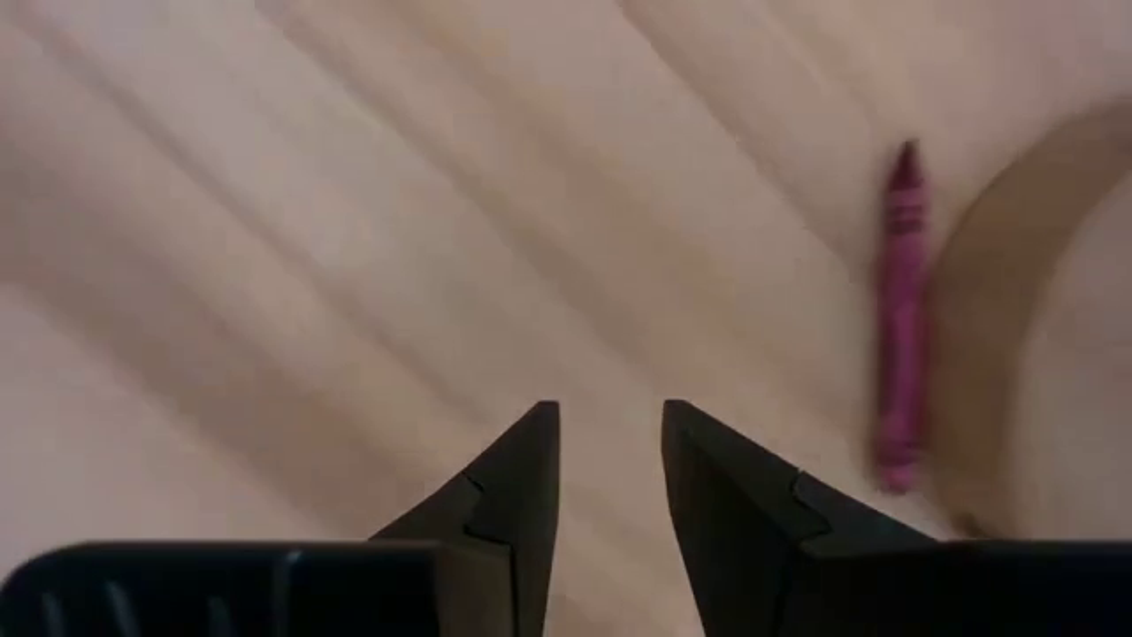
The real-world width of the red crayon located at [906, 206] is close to 0.011 meters.
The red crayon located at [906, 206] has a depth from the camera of 0.147 meters.
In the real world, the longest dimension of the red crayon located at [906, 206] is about 0.093 meters.
